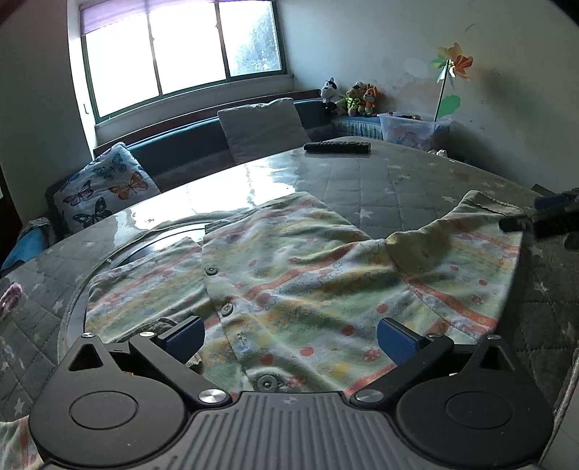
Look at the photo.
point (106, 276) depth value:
29.2 centimetres
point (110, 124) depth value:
180.4 centimetres
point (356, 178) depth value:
45.2 centimetres
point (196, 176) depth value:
174.2 centimetres
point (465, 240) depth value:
26.1 centimetres
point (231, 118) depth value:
168.5 centimetres
